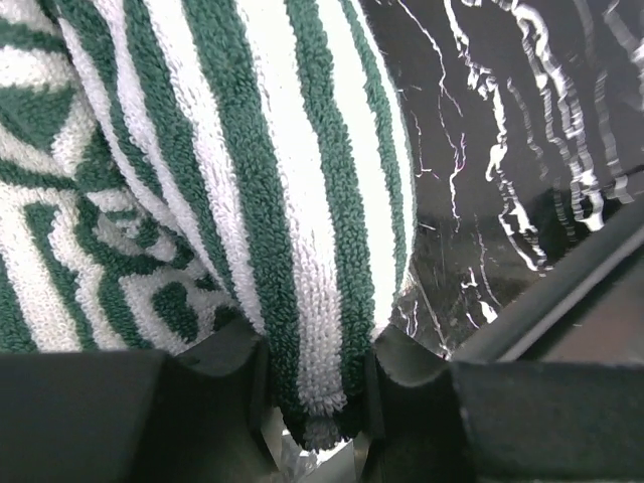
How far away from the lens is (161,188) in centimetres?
9.8

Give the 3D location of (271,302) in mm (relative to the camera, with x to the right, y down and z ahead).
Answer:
(-12, 13, 88)

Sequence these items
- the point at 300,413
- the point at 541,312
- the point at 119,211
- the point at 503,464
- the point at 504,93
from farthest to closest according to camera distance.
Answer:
the point at 541,312
the point at 504,93
the point at 119,211
the point at 300,413
the point at 503,464

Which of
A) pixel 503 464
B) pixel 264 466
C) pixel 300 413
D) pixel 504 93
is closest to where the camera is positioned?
pixel 503 464

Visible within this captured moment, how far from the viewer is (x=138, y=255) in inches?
4.95

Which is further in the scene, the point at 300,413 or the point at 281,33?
the point at 300,413

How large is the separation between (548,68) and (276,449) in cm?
24.9

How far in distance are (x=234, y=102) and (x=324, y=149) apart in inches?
0.80

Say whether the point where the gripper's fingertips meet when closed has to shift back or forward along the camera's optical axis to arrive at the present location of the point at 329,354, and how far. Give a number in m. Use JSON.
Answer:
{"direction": "back", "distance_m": 0.057}

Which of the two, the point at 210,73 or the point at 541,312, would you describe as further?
the point at 541,312

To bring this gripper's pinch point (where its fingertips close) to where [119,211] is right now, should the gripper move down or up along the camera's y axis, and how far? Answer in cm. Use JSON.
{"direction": "up", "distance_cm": 3.0}

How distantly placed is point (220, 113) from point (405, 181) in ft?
0.157

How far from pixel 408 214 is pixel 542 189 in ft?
0.545

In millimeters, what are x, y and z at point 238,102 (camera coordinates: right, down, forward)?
(-17, -29, 78)

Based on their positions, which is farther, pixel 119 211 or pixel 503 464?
pixel 119 211

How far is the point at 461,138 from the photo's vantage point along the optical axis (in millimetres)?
200

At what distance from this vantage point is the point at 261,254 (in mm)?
85

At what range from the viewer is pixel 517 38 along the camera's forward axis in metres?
0.215

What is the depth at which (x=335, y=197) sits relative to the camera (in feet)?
0.277

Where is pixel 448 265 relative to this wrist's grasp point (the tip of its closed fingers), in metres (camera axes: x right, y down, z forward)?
(0.065, -0.009, 0.050)

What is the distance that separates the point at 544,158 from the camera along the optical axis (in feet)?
0.747

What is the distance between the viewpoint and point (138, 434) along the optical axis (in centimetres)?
3.0

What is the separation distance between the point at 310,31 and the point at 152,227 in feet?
0.246

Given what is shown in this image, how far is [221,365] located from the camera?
0.242ft

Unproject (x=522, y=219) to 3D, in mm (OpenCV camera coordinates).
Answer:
(113, -14, 221)

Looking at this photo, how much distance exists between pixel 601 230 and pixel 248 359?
268 millimetres

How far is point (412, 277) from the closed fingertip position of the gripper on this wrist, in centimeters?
6.0
